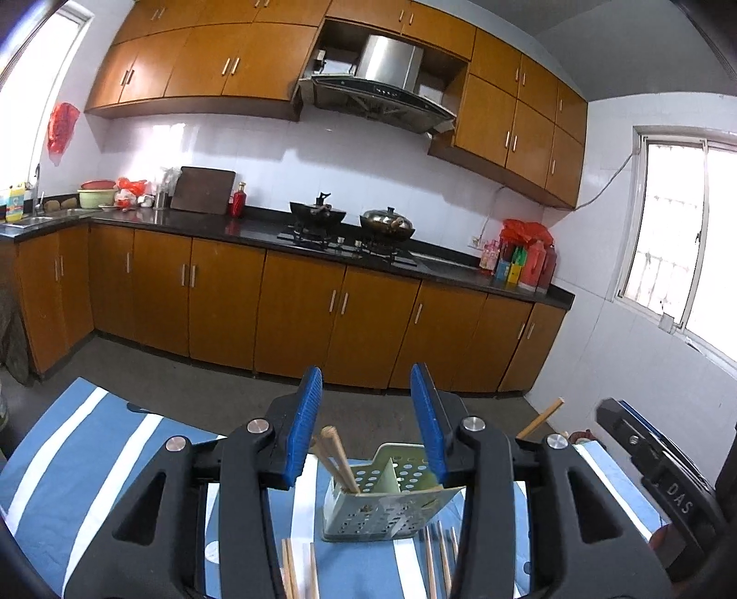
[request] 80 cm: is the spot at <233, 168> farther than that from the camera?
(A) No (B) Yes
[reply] (B) Yes
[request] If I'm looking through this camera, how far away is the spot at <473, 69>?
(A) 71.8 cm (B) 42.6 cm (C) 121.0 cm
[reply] (C) 121.0 cm
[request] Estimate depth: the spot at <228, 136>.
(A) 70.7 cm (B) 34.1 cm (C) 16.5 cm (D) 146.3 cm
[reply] (D) 146.3 cm
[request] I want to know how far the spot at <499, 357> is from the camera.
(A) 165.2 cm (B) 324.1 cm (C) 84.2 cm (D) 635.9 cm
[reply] (A) 165.2 cm
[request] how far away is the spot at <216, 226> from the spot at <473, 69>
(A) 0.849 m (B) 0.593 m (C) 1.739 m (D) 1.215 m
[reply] (C) 1.739 m
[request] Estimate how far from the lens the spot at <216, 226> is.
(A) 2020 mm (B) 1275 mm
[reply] (B) 1275 mm
